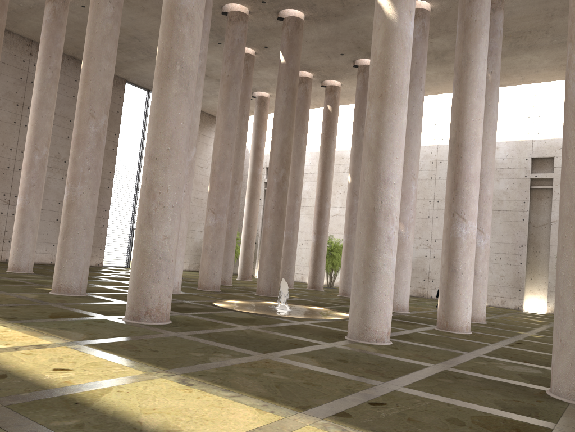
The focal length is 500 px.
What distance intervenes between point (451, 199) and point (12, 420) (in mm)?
10819

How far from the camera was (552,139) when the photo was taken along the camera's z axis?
23710 mm

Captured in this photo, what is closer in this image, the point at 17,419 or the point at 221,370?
the point at 17,419

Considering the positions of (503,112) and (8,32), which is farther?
(503,112)

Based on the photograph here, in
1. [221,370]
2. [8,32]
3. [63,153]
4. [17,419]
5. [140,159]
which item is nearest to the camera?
[17,419]

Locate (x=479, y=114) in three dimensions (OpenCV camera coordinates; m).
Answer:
(4.79, -2.53, 12.45)

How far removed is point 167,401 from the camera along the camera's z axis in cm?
451

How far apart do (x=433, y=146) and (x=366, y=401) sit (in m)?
23.7

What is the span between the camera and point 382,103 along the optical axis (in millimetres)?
9449

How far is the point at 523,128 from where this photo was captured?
24.5 m

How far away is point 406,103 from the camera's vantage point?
961 cm

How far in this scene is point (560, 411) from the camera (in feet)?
18.1

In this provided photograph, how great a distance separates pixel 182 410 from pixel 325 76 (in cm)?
2224

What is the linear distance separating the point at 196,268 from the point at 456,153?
23322 millimetres

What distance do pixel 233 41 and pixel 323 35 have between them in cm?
402

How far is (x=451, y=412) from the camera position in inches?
199

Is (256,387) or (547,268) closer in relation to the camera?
(256,387)

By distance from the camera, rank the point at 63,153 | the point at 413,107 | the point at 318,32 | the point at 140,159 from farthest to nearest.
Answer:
the point at 140,159 → the point at 63,153 → the point at 318,32 → the point at 413,107

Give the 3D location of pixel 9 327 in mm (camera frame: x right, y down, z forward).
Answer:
(-4103, 1636, 7344)

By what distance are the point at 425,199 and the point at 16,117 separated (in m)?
20.8

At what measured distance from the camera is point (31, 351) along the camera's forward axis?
5.96m

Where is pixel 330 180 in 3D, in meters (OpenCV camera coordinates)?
(2.14, -1.78, 24.84)

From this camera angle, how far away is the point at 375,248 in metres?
9.19
